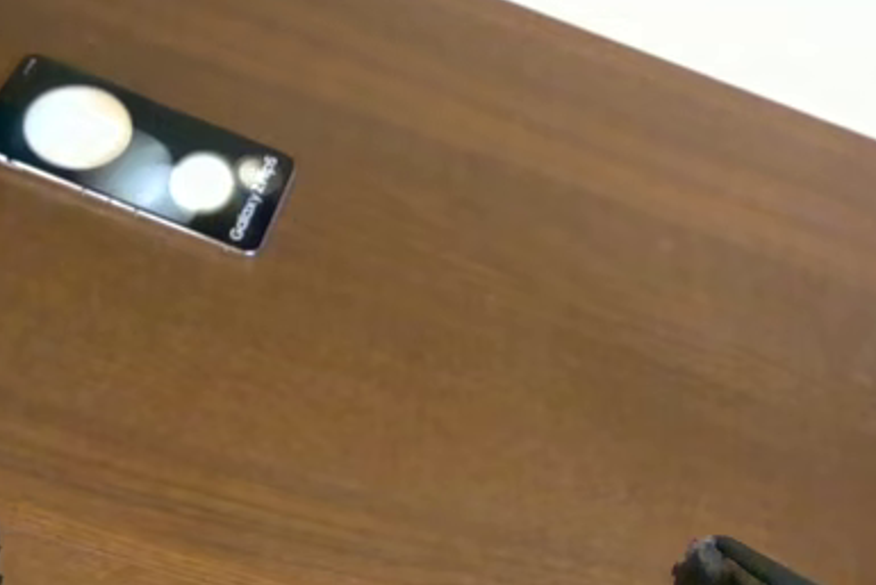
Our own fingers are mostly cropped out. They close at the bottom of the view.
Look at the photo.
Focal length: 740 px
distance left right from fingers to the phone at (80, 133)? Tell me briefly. For the phone at (80, 133): 148 mm to the left.
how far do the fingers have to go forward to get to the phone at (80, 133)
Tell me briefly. 334 mm ahead.
